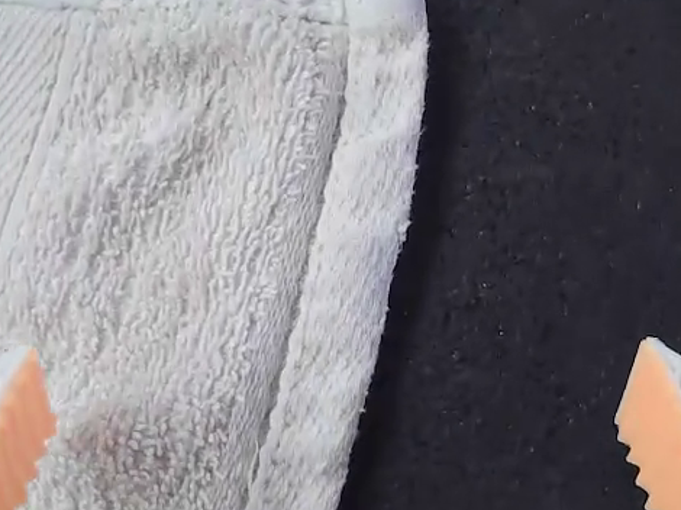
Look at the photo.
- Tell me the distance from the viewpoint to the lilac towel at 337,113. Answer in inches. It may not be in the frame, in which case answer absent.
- absent
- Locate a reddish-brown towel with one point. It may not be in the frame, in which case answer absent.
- absent
